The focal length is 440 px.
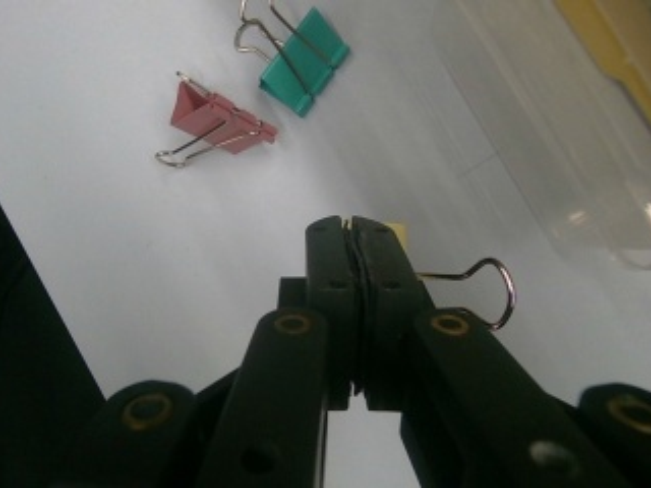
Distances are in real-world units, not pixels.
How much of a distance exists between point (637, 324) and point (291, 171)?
0.592 ft

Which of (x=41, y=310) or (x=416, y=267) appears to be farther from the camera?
(x=41, y=310)

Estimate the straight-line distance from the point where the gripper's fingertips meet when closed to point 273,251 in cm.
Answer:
11.3

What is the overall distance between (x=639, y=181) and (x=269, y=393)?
0.23 metres

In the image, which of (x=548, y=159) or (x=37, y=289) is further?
(x=37, y=289)

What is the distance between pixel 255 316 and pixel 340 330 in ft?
0.47

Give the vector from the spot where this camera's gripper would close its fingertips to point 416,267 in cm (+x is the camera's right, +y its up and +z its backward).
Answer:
(3.9, -0.5, -10.6)

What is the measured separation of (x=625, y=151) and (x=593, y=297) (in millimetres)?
72

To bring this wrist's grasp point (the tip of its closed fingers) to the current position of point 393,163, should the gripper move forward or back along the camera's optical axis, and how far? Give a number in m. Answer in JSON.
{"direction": "forward", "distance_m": 0.107}

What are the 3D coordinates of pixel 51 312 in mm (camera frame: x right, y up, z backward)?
(-188, -47, -295)

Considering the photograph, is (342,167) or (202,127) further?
(342,167)

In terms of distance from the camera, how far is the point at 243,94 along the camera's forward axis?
224 millimetres

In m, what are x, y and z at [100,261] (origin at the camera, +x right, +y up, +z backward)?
(-0.116, -0.009, -0.224)

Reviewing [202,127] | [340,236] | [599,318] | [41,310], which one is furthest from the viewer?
[41,310]

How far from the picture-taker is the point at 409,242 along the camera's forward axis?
219 millimetres

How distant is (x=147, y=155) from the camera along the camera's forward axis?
0.737ft

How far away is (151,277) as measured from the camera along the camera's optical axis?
0.731 ft

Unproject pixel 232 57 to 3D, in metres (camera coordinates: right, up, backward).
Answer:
(-0.048, 0.095, -0.224)

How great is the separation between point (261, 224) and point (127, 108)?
93 mm

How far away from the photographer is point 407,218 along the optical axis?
21.9cm

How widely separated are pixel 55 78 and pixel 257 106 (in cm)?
10.9

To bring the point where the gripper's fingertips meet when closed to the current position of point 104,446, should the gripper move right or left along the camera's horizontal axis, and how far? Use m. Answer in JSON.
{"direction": "left", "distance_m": 0.031}

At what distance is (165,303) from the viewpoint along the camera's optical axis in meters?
0.22

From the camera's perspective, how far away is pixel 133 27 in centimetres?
22.7

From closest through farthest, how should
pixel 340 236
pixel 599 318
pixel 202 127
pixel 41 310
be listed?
pixel 340 236 → pixel 202 127 → pixel 599 318 → pixel 41 310

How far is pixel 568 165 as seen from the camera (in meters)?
0.22

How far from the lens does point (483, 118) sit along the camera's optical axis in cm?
21.8
